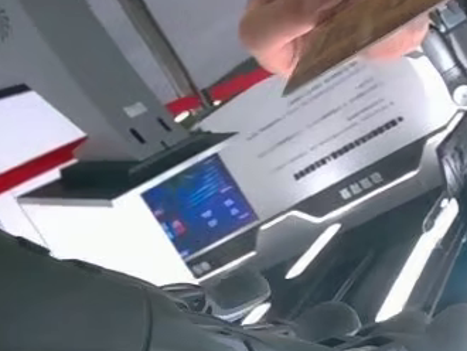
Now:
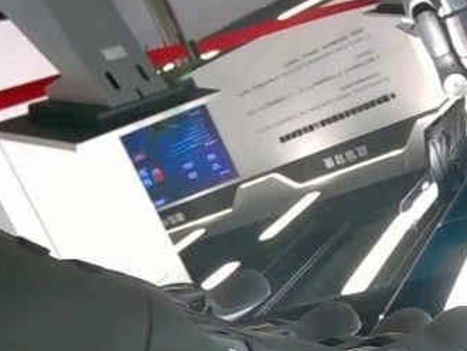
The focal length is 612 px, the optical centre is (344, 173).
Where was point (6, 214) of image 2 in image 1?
hidden
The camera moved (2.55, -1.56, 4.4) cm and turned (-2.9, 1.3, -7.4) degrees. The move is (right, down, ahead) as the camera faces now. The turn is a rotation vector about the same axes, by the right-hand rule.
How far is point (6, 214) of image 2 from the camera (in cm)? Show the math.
Match in image 1: hidden, so can't triangulate
Depth ~ 360.7 cm
